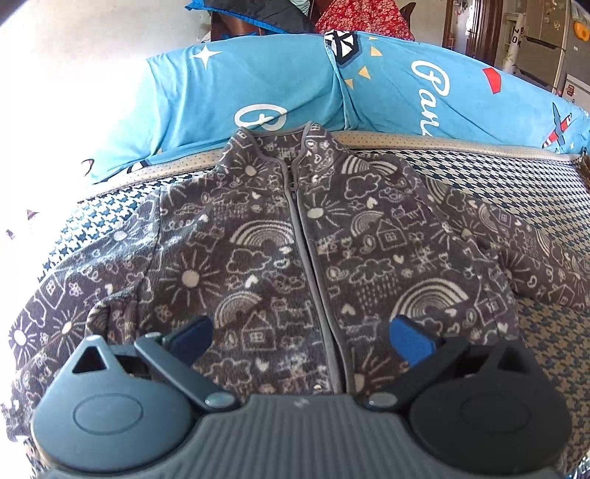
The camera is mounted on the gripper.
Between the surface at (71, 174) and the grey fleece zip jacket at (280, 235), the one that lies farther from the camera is the surface at (71, 174).
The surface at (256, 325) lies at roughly 8.4 inches from the camera.
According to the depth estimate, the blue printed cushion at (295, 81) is 13.4 inches from the camera.
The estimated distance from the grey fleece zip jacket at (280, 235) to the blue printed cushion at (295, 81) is 9.6 inches.
